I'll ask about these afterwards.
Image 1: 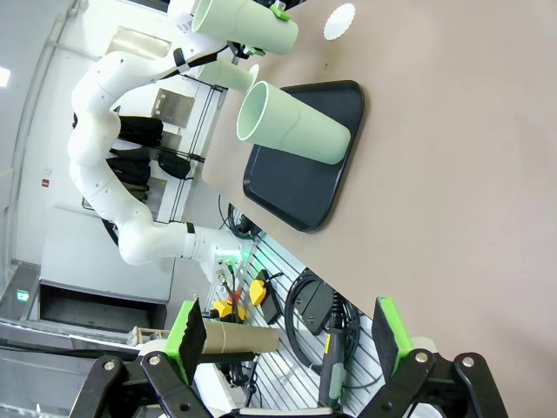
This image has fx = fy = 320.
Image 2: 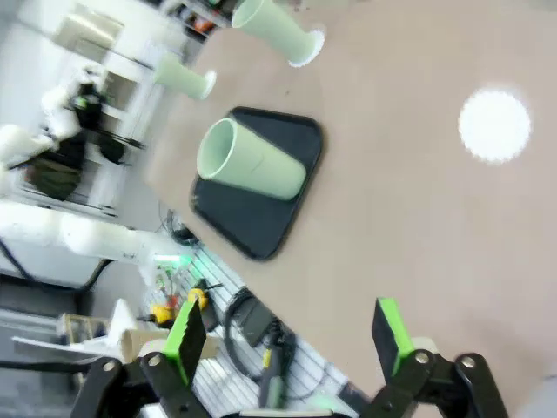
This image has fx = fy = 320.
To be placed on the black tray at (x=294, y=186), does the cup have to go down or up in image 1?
down
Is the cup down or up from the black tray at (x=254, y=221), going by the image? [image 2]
up
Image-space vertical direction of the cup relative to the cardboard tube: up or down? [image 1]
up
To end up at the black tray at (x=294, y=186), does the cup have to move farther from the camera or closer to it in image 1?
farther
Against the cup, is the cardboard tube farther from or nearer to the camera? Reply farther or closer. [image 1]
farther
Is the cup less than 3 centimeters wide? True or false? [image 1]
False.
